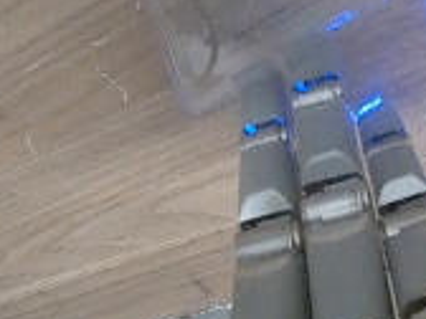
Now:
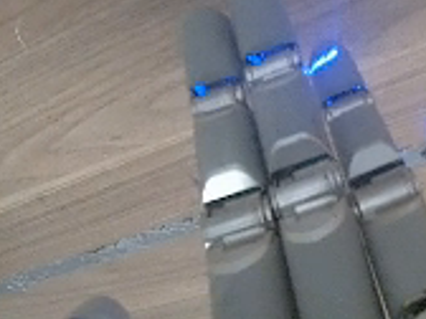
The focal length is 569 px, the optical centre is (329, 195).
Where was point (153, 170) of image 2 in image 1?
[153, 270]
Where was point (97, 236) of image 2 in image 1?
out of view
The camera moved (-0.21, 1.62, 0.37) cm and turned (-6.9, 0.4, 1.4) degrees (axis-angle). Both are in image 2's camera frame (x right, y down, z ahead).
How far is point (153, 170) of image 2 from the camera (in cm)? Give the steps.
Match in image 1: (153, 270)
Lens distortion: small, but non-square pixels can throw off triangulation
Estimated depth: about 33.9 cm
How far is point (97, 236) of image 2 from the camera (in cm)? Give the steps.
Match in image 1: out of view, so can't triangulate
Estimated depth: about 40.1 cm
